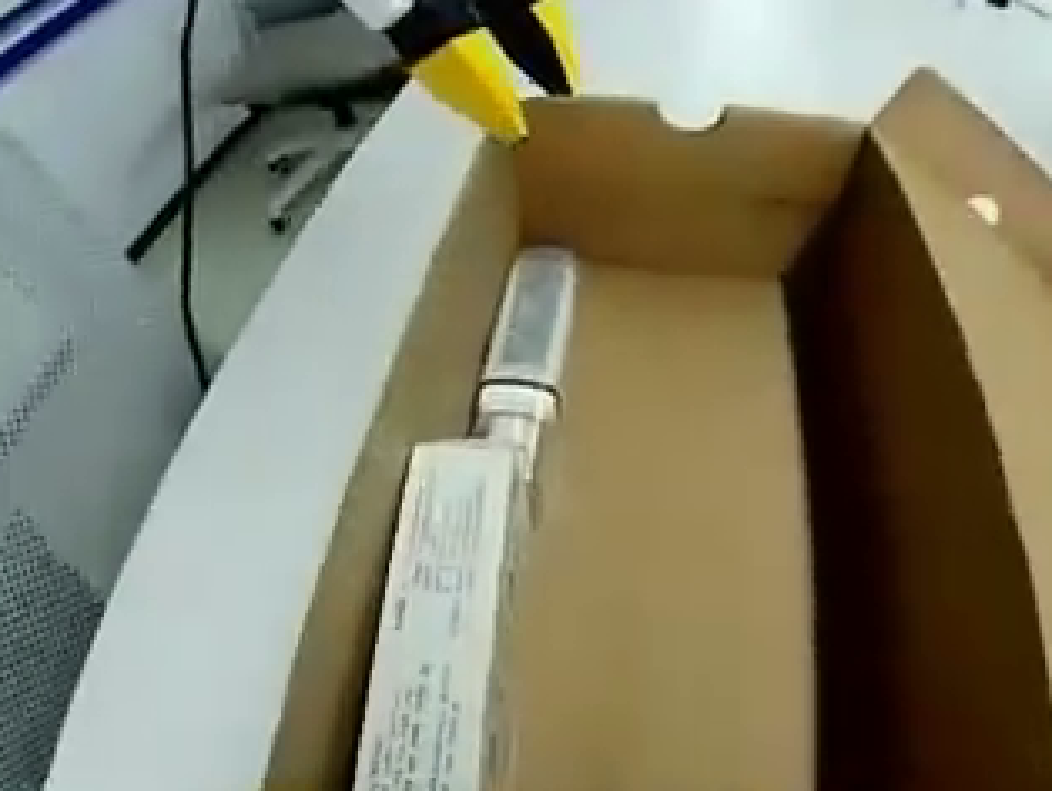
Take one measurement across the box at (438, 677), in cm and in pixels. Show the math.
True size ≈ 2.9 cm
Edge pixels: (373, 672), (500, 683)
Apparent size = √((500 - 373)² + (683 - 672)²) = 127 px
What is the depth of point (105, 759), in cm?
20.5
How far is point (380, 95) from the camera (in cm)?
172.1
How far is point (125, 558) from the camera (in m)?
0.274
